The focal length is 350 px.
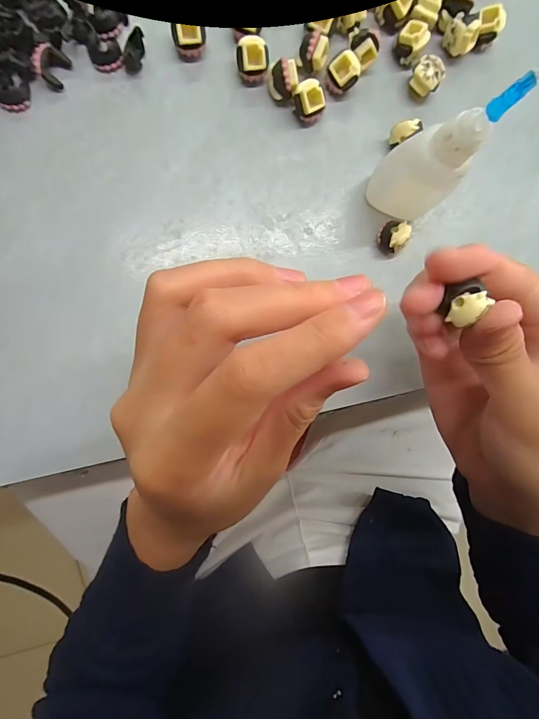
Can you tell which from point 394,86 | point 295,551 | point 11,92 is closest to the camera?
point 11,92

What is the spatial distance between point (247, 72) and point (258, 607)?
1.173ft

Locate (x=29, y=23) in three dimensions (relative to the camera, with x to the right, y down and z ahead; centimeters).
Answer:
(-11.4, -15.9, 16.7)

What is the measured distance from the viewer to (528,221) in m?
0.209

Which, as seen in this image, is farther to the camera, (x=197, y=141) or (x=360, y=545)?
(x=360, y=545)

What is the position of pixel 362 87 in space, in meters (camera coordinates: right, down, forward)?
(0.051, -0.149, 0.193)

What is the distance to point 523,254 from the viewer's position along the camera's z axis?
0.208 metres

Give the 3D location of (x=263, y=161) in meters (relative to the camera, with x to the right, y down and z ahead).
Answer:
(-0.003, -0.106, 0.189)

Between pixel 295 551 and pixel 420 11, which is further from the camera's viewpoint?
pixel 295 551

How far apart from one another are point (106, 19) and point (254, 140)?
0.087 metres

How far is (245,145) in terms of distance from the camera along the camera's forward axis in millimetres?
188

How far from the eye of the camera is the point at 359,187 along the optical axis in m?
0.195

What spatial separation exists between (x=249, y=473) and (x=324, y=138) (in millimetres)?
179

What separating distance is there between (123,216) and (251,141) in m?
0.079

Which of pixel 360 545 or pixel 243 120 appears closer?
pixel 243 120

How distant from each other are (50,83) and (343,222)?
0.523 feet

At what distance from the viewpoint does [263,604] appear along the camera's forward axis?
283mm

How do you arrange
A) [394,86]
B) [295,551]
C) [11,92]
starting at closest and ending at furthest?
[11,92], [394,86], [295,551]

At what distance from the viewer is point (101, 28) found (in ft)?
0.559

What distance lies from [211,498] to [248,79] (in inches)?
7.91

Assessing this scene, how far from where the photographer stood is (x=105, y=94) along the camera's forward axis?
176 mm

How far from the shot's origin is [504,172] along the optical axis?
8.23 inches

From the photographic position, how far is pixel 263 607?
28.1 centimetres
